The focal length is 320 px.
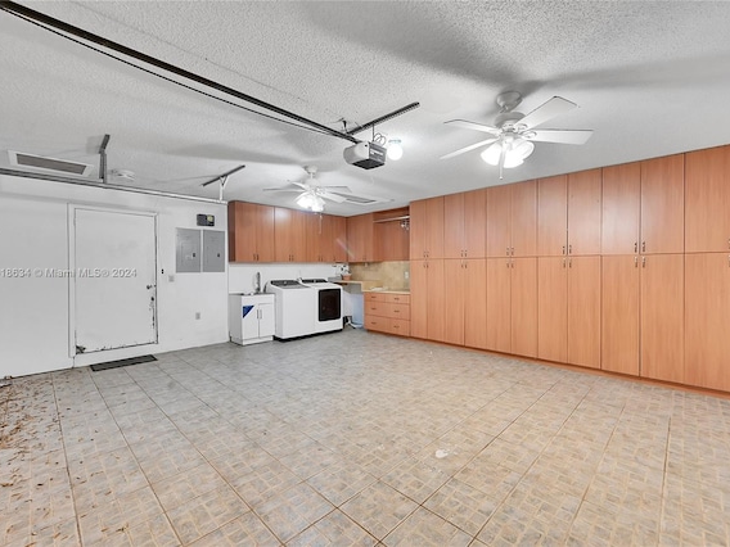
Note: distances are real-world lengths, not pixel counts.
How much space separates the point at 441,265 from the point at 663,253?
2.94 meters

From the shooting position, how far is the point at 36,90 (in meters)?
2.26

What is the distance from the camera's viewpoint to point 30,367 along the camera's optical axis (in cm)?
437

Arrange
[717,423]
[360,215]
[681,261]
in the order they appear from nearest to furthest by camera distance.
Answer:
[717,423] < [681,261] < [360,215]

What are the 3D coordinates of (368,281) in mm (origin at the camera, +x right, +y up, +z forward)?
(108, -190, 7593)

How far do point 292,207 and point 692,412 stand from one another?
20.7ft

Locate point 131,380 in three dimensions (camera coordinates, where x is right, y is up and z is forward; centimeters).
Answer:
(-279, -129, 406)

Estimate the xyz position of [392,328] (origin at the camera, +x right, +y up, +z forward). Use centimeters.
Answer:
(57, -108, 636)

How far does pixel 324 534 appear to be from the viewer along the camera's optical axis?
5.40 ft

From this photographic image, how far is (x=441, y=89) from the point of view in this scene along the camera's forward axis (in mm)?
2118

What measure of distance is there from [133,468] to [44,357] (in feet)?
11.1

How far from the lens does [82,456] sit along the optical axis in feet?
8.04

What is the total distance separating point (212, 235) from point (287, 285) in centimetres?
163

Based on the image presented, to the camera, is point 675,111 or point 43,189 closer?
point 675,111

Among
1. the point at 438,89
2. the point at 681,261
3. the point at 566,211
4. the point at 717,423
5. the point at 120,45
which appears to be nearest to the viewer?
the point at 120,45

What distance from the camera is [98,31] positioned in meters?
1.71

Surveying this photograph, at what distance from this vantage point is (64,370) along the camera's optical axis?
453 cm

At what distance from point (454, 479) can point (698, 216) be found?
12.2 feet

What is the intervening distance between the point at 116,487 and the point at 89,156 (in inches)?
129

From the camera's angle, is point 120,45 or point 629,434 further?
point 629,434

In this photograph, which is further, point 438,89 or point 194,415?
point 194,415

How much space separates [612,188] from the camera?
372 centimetres

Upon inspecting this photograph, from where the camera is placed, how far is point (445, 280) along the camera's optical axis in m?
5.50
